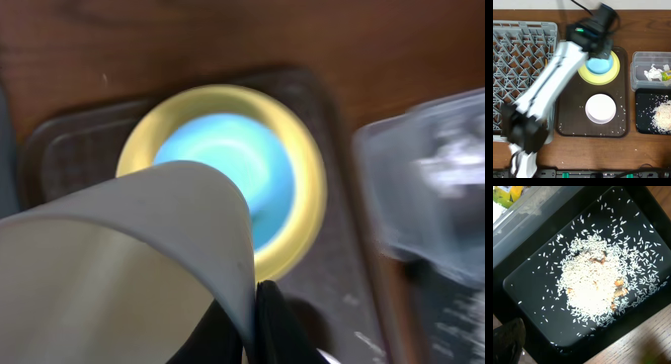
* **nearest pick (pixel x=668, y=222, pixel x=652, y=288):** pixel x=668, y=222
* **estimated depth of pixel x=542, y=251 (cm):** 25.6
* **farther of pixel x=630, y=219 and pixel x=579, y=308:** pixel x=579, y=308
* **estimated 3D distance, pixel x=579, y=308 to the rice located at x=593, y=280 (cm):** 5.3
